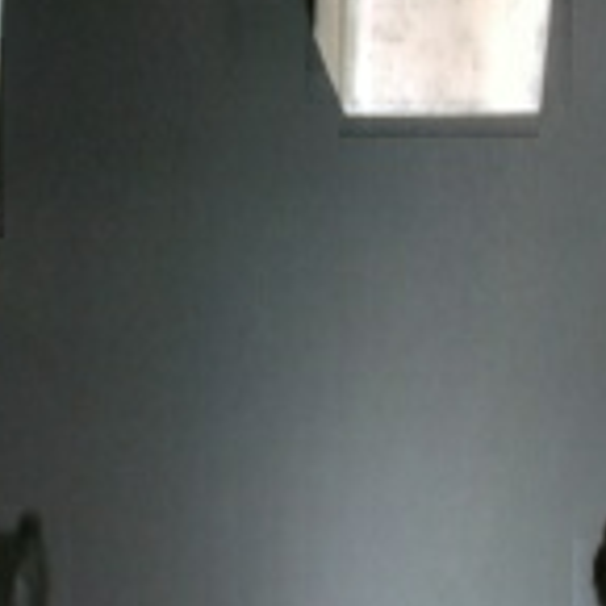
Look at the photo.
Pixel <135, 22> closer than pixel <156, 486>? yes
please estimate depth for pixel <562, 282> approx. 0.15 m
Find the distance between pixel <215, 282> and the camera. approx. 0.13 m
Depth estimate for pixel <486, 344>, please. approx. 0.15 m
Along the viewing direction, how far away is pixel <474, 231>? approx. 0.14 m
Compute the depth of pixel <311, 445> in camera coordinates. approx. 0.15 m
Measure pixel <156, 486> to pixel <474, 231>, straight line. approx. 0.07 m
